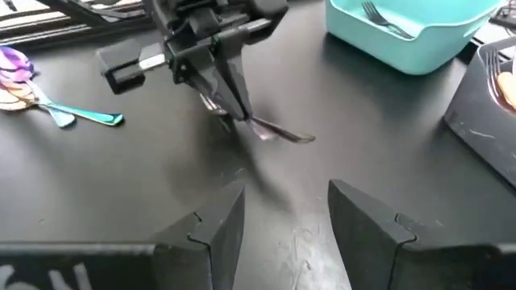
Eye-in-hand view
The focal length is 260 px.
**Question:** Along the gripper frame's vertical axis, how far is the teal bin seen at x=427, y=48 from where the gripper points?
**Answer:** up 5.7 cm

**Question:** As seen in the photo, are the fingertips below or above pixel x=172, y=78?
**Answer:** below

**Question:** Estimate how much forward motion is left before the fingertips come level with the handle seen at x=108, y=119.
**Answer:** 21.2 cm

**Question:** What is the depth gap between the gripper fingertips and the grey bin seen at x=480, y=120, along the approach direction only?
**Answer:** 15.1 cm

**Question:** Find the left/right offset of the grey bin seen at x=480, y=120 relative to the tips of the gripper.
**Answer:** right 20.2 cm

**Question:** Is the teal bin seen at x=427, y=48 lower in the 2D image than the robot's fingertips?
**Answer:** no

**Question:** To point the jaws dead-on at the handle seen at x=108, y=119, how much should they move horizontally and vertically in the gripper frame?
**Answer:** left 19.8 cm, then down 2.4 cm

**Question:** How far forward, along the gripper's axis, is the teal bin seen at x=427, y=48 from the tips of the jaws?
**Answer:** 23.1 cm

